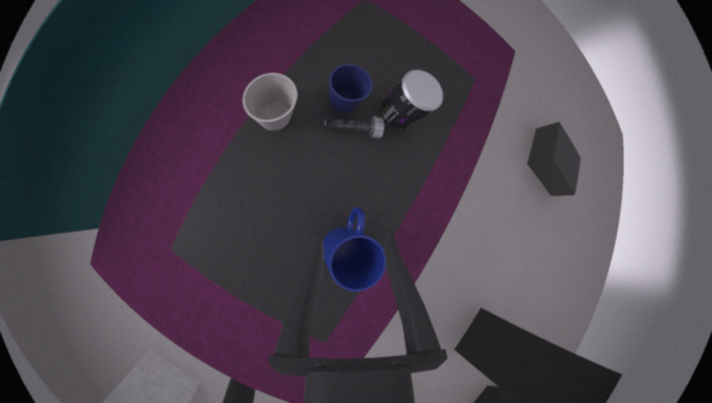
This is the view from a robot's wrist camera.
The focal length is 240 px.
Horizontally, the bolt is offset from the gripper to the right.
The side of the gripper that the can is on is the right.
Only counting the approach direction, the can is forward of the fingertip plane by 23.0 cm.
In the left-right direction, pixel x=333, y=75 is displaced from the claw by 2.7 cm left.
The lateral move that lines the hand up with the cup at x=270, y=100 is 14.1 cm left.
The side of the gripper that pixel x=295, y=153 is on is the left.
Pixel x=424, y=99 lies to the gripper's right.
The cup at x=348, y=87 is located 33.1 cm from the end effector's fingertips.
